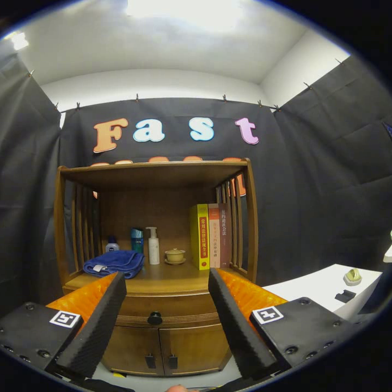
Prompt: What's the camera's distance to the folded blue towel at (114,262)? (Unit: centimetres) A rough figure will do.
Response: around 52 cm

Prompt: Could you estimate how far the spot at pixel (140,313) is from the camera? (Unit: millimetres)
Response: around 386 mm

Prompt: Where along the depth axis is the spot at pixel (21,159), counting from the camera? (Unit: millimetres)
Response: around 640 mm

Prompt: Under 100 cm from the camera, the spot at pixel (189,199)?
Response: yes

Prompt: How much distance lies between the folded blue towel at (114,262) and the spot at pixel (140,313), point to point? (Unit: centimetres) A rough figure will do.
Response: around 22 cm

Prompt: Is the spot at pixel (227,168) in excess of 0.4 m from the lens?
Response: yes

